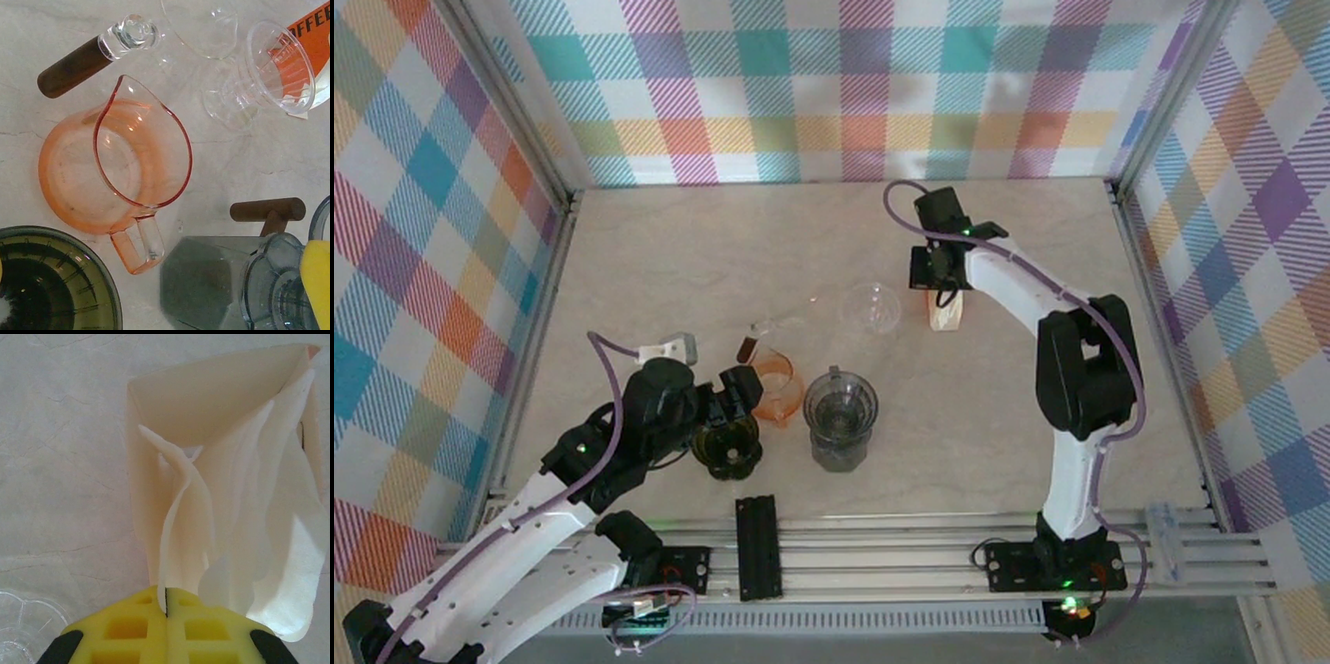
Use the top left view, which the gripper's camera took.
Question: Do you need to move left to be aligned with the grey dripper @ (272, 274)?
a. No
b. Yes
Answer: a.

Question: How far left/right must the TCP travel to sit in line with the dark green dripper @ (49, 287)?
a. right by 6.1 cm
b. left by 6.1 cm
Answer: b.

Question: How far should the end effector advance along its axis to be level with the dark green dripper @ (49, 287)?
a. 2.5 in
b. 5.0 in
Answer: a.

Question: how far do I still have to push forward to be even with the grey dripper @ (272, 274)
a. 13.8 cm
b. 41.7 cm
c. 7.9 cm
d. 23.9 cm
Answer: c.

